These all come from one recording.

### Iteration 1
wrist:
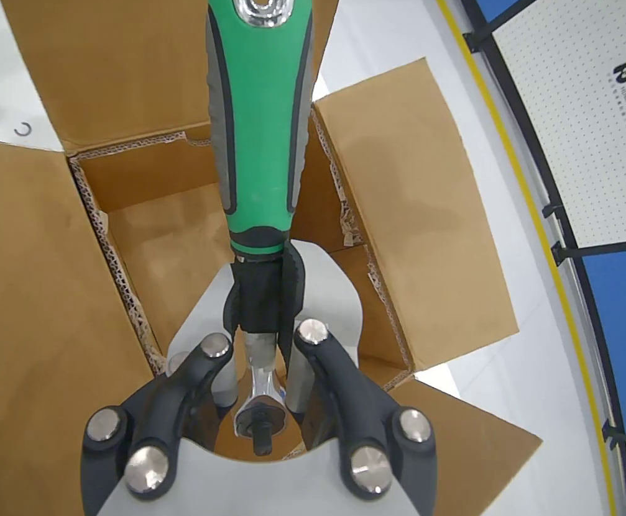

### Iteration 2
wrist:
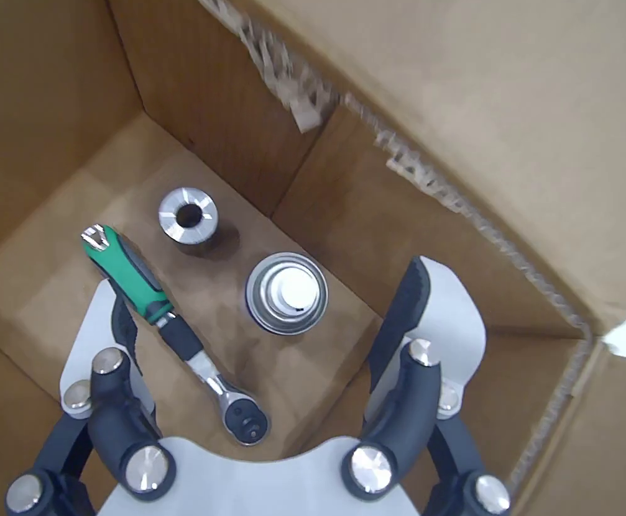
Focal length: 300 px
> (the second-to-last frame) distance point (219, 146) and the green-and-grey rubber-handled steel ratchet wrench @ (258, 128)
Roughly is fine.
14 mm
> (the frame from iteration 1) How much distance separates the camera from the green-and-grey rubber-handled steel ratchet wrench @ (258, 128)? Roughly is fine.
Depth: 82 mm.
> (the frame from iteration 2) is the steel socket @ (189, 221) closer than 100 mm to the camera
No
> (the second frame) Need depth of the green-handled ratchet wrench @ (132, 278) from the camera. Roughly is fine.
Approximately 200 mm.
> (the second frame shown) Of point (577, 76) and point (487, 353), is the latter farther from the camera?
Yes
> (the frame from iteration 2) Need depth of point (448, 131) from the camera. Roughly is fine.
117 mm or so.
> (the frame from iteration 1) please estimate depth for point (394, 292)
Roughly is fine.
Roughly 322 mm.
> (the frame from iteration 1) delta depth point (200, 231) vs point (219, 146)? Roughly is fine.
Approximately 296 mm.
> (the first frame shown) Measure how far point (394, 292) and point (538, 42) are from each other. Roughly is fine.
Straight line: 2252 mm.
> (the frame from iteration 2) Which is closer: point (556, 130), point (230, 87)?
Closer: point (556, 130)
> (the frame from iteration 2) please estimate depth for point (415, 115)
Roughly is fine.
116 mm, roughly.
